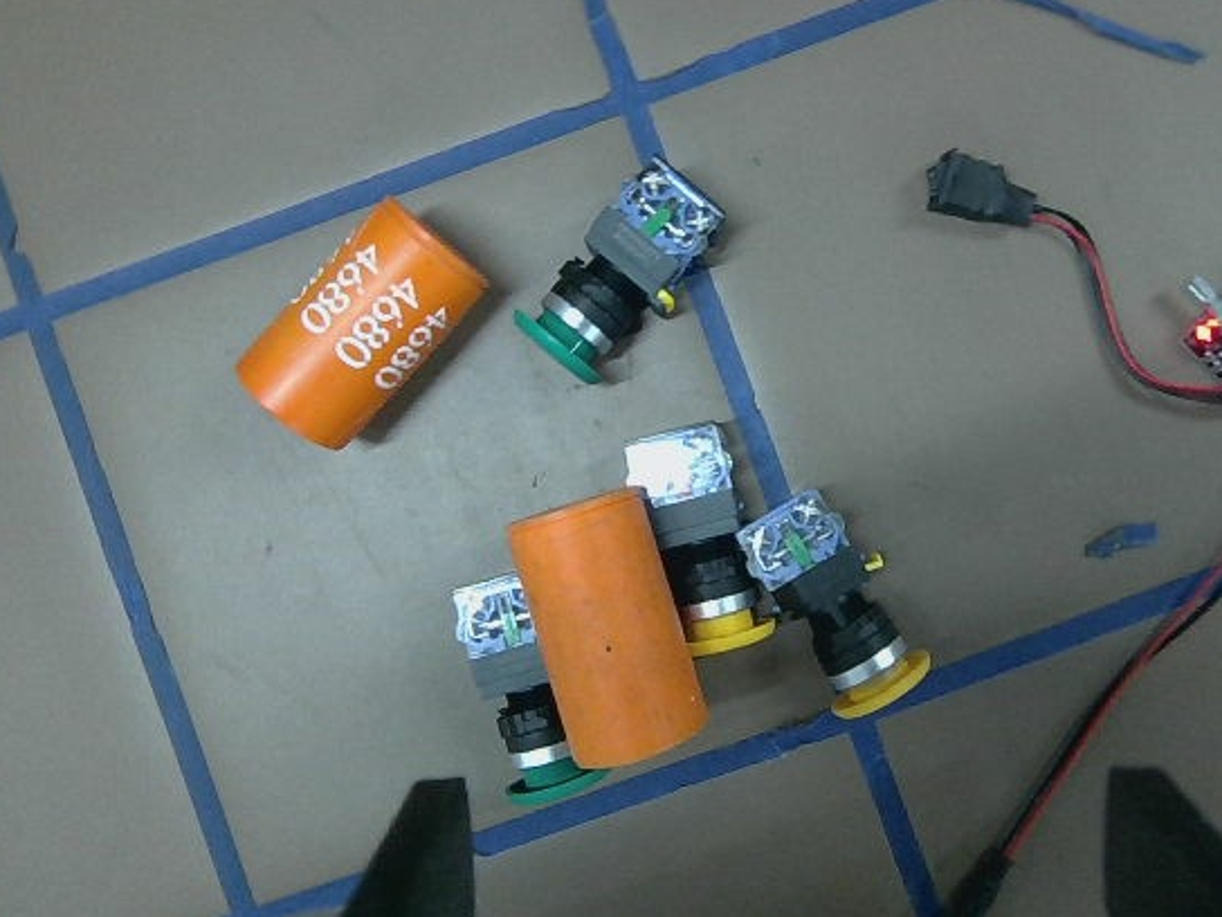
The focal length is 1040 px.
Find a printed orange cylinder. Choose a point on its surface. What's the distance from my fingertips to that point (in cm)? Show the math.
Where the fingertips would meet: pixel (779, 795), depth ≈ 16.0 cm
Printed orange cylinder: pixel (385, 300), depth ≈ 34.3 cm
Ahead = object depth − fingertip depth = 34.3 − 16.0 = 18.3 cm
Right of the fingertips ≈ -11.6 cm
Down from the fingertips ≈ -9.8 cm
Total distance = √(ahead² + right² + down²) = √(18.3² + (-11.6)² + (-9.8)²) = 23.8 cm
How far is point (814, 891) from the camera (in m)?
0.384
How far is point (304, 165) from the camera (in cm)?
39.1
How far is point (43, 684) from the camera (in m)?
0.389
